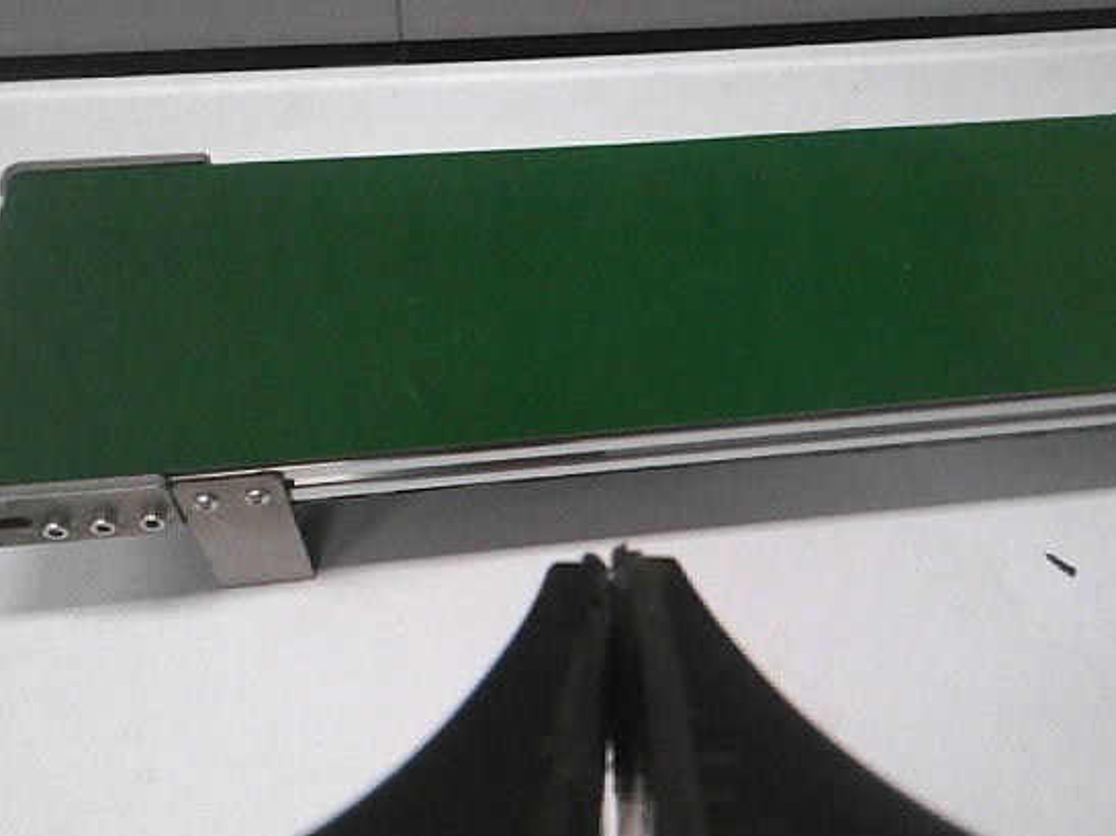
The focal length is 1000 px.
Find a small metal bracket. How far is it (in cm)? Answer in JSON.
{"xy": [240, 514], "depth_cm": 33.3}
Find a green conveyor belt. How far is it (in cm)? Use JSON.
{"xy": [274, 313], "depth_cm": 36.2}
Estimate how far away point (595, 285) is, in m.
0.38
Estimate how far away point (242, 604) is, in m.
0.37
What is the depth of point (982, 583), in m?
0.39
